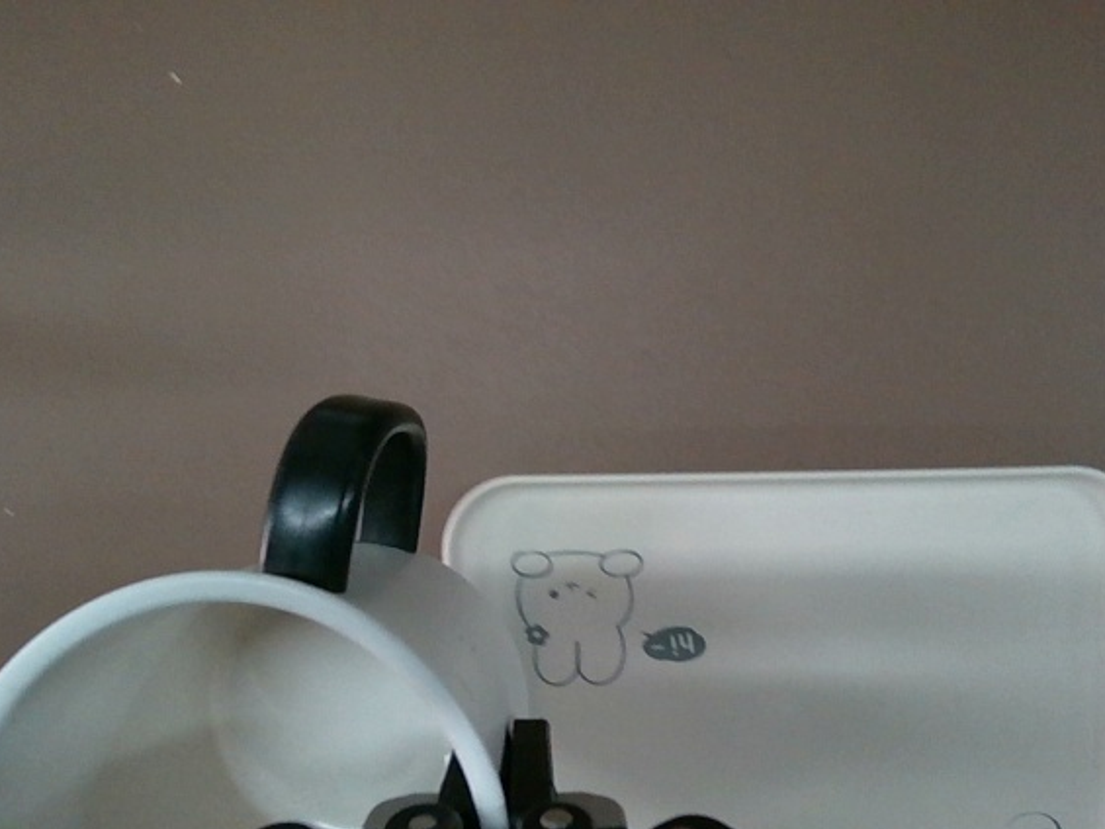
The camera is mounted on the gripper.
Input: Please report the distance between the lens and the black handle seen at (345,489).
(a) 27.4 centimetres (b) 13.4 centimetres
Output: b
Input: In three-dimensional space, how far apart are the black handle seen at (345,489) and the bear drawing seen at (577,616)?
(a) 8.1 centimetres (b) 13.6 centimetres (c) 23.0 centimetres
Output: c
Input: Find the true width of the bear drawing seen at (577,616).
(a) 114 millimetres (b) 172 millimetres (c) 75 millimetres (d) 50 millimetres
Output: d
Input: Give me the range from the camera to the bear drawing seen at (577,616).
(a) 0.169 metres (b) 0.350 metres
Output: b
